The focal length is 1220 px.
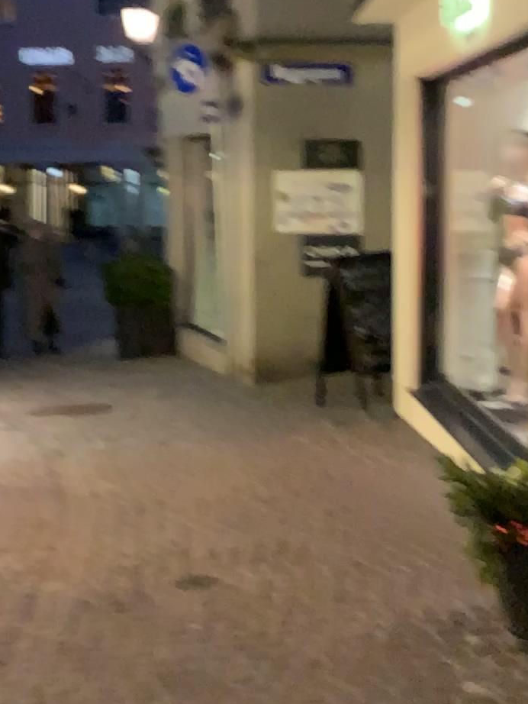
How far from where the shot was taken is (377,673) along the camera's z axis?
12.8ft

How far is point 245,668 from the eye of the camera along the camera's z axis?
3.99m

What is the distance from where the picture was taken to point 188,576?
5.01m

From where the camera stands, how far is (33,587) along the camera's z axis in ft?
16.0
